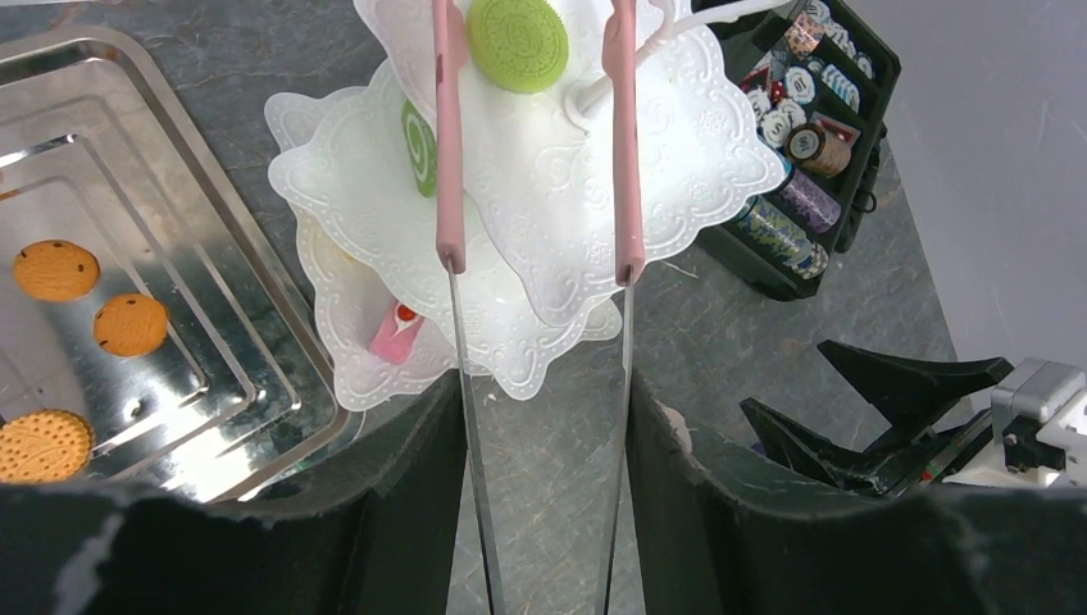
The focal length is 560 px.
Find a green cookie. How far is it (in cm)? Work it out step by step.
Pixel: (517, 42)
Endpoints: (469, 46), (569, 46)
Apparent size = 569 - 469 = 100 px
Physical size ≈ 4.2 cm
Depth = focal length · physical size / apparent size = 560 · 4.2 / 100 = 23.5 cm
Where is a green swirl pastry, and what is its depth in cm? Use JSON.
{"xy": [419, 147], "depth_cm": 31.9}
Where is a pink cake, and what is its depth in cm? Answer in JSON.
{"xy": [398, 331], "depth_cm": 40.7}
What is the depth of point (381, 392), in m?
0.42
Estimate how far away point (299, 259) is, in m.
0.42
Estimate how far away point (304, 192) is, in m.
0.29
